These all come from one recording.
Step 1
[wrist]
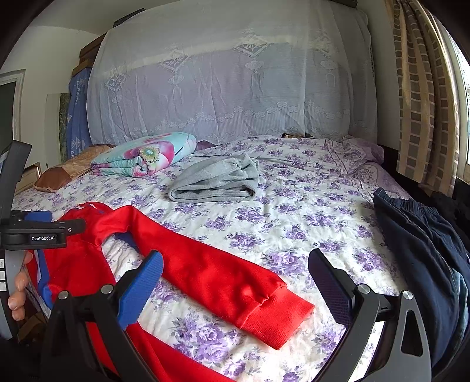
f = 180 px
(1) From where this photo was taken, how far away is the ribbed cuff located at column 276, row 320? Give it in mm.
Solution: ~160 millimetres
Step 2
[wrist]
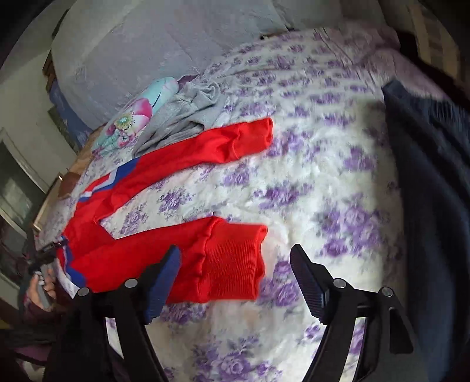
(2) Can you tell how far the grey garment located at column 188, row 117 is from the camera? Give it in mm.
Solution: ~348 millimetres
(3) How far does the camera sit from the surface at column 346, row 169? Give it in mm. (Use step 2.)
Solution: ~177 millimetres
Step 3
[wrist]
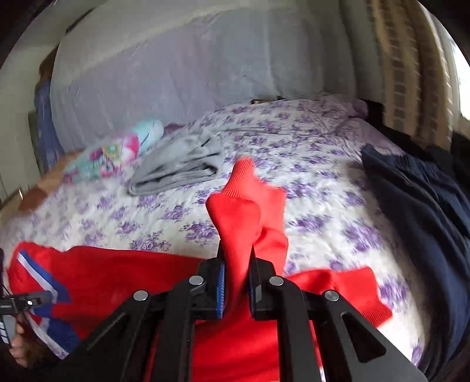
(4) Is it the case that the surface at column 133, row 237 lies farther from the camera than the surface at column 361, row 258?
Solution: yes
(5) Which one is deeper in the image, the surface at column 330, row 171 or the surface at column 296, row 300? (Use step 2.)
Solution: the surface at column 330, row 171
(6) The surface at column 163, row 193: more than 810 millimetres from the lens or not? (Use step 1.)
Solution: no
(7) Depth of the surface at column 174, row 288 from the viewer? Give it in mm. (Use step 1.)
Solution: ~213 millimetres
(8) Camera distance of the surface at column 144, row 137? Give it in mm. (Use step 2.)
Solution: ~383 millimetres
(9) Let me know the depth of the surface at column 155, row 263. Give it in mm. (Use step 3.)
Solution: ~186 millimetres
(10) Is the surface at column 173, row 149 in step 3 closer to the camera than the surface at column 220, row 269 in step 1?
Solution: no
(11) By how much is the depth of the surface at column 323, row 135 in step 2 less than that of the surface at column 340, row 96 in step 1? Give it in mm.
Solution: 466 millimetres
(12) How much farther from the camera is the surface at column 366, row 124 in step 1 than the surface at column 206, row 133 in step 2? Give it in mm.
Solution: 421 millimetres
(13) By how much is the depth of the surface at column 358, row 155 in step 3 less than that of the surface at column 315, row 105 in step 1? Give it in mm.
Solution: 310 millimetres
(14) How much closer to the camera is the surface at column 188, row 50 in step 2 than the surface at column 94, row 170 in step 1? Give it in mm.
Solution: 102 millimetres
